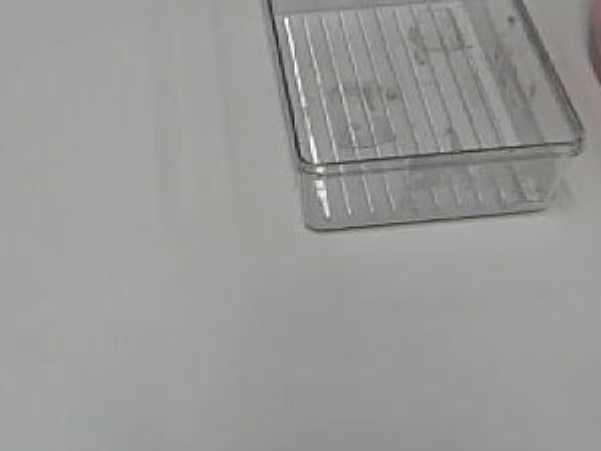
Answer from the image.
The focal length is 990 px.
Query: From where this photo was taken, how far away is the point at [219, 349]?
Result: Looks like 43.1 cm.
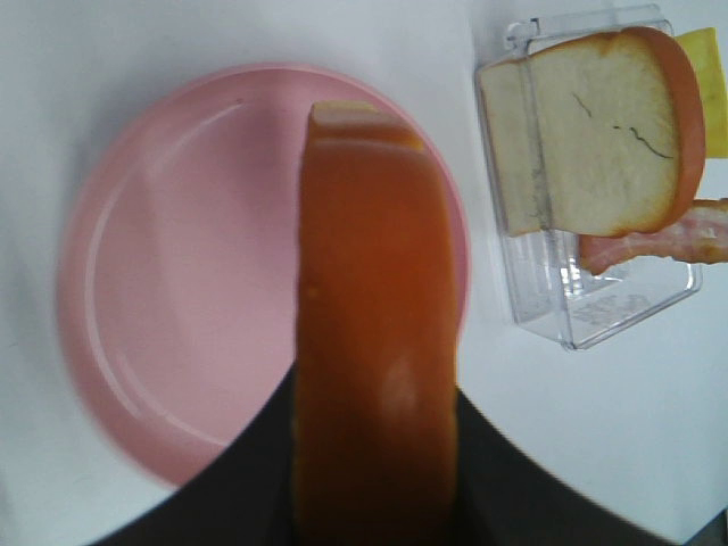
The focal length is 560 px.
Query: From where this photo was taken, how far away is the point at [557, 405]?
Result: Looks like 40.5 cm.
